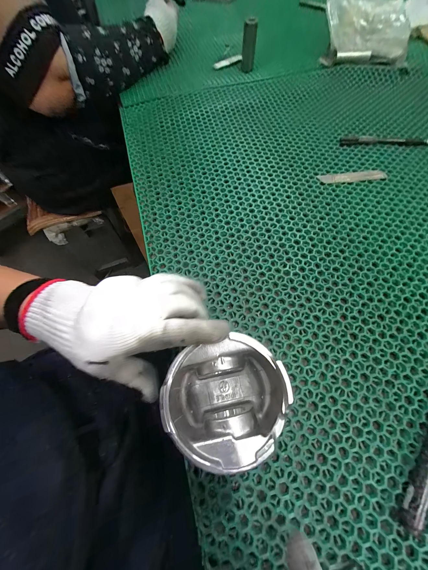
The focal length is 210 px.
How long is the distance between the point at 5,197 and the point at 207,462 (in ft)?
4.351

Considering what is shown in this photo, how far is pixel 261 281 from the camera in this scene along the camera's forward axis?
272 millimetres

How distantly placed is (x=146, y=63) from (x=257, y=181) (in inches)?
15.91

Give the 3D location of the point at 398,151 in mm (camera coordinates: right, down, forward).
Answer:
(312, -225, 355)

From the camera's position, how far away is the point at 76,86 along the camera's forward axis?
398 mm

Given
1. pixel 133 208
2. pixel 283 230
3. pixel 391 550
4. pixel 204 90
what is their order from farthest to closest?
pixel 133 208, pixel 204 90, pixel 283 230, pixel 391 550

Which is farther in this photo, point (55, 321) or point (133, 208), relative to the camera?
point (133, 208)

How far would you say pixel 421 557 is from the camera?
0.544 feet

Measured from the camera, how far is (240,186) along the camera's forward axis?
1.112ft

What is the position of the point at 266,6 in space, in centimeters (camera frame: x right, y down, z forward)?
(18.6, -99.7, 75.2)

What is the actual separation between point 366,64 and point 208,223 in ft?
1.729

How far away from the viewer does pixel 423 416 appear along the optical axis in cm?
20.4

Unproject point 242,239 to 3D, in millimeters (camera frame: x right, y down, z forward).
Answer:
(40, -64, 299)

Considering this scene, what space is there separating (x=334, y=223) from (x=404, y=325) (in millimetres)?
155

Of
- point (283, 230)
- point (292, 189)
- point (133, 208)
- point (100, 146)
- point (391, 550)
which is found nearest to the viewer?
point (391, 550)

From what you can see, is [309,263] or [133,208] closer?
[309,263]

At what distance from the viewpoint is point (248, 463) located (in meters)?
0.139

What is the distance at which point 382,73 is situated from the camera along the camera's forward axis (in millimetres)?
443

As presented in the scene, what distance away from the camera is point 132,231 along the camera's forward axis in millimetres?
804

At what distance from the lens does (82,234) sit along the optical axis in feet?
3.323

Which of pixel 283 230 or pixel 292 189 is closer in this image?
pixel 283 230

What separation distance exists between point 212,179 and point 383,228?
0.862 ft

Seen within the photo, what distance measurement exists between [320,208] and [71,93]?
0.512m
